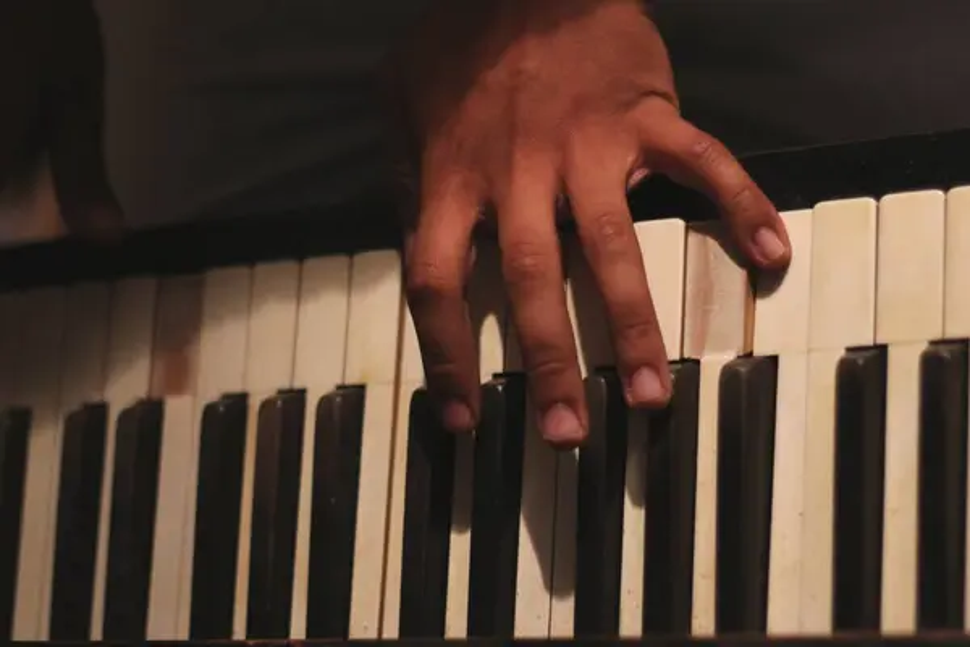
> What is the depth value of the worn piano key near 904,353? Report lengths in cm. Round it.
81 cm
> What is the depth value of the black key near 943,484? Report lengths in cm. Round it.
79 cm
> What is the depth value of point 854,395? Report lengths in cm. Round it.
81 cm
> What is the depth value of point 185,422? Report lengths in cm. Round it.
95 cm
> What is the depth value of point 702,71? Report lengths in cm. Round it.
104 cm
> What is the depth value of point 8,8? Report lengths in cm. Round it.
100 cm
